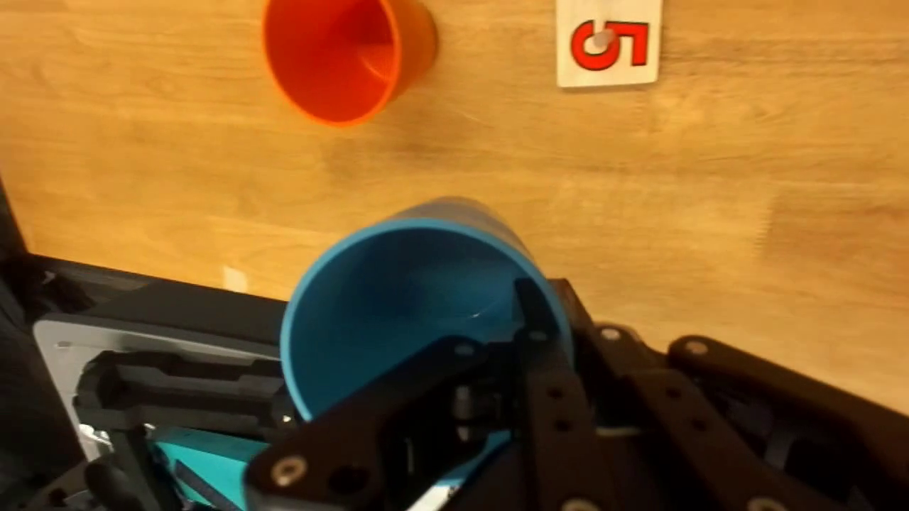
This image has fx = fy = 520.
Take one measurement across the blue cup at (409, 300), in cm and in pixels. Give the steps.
Actual span ≈ 7.0 cm
Edges: (281, 331), (538, 270)
Span in pixels = √((538 - 281)² + (331 - 270)²) = 264 px
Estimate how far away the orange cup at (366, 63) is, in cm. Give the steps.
Actual span ≈ 9.5 cm
Edges: (268, 63), (432, 63)
Span in pixels = 432 - 268 = 164 px
Distance from the camera = focal length · actual span / span in pixels = 520 · 9.5 / 164 = 30.1 cm
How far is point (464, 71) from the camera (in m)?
0.331
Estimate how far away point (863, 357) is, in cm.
32.6
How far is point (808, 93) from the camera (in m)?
0.279
